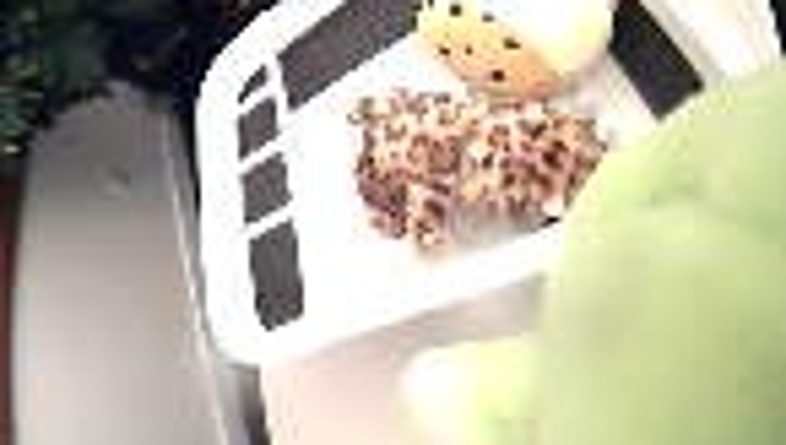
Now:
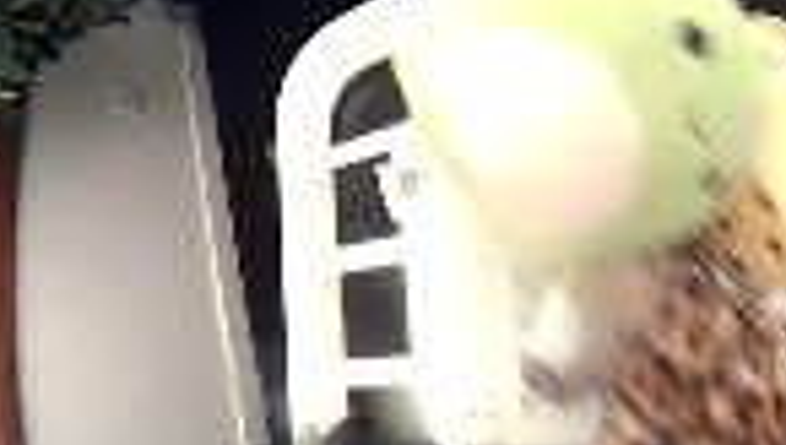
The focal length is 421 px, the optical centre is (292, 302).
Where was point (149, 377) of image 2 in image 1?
[136, 418]
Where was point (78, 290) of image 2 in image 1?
[70, 337]
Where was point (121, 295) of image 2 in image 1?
[110, 344]
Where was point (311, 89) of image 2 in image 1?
[225, 84]
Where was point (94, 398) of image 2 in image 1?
[84, 436]
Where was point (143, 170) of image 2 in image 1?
[130, 236]
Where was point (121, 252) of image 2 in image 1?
[110, 305]
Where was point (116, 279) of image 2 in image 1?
[105, 329]
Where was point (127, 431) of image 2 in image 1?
out of view
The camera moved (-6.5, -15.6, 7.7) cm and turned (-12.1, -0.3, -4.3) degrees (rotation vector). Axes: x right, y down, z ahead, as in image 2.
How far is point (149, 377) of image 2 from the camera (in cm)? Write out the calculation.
Same point in image 1: (136, 418)
Lens distortion: too large to triangulate
Depth by eye ≈ 114.8 cm
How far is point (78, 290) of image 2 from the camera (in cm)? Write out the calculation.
Same point in image 1: (70, 337)
Lens distortion: too large to triangulate
Depth by eye ≈ 107.9 cm
